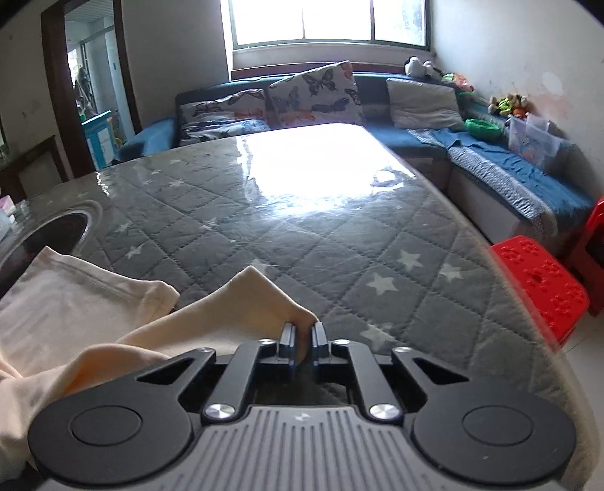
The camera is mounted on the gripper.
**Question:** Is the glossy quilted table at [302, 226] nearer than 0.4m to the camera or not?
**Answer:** yes

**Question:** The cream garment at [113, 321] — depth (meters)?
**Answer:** 0.189

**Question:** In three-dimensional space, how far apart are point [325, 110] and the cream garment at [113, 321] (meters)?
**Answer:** 1.882

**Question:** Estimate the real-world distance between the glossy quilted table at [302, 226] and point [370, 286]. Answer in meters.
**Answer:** 0.098

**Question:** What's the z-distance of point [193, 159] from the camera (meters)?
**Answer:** 0.466

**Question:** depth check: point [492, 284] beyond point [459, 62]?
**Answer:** no

